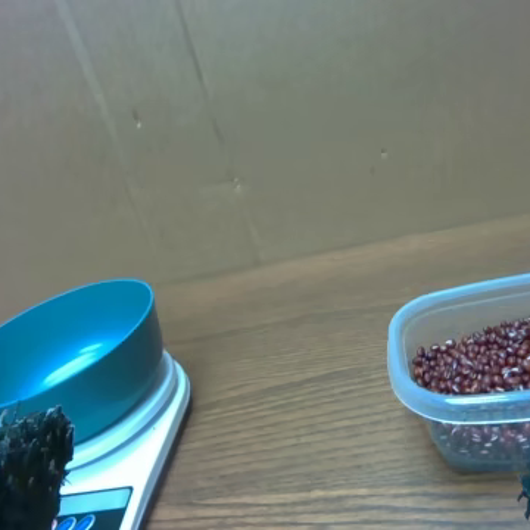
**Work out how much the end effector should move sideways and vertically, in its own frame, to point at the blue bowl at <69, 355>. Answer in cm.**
22.4 cm to the left / 19.3 cm down.

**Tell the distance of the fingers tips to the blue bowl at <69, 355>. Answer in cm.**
~41.8 cm.

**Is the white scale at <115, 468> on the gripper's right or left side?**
Left.

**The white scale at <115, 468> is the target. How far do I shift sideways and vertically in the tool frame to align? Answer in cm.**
13.9 cm to the left / 20.6 cm down.

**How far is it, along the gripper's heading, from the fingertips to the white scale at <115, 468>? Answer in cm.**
~17.7 cm.

